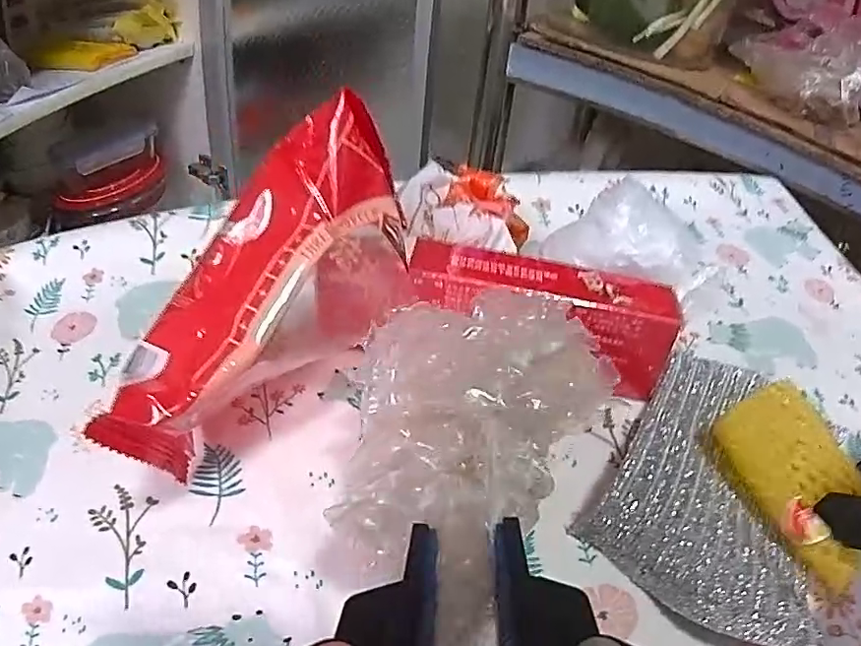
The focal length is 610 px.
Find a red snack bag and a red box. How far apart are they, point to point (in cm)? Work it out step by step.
Red snack bag: pixel (304, 269), depth ≈ 15.6 cm
Red box: pixel (632, 318), depth ≈ 21.4 cm
Difference across the image ≈ 10.4 cm
Depth difference = 21.4 − 15.6 = 5.8 cm
Total distance = √(difference across the image² + depth difference²) = √(10.4² + 5.8²) = 11.9 cm
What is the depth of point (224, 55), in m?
0.721
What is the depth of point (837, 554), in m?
0.171
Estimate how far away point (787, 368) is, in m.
0.268
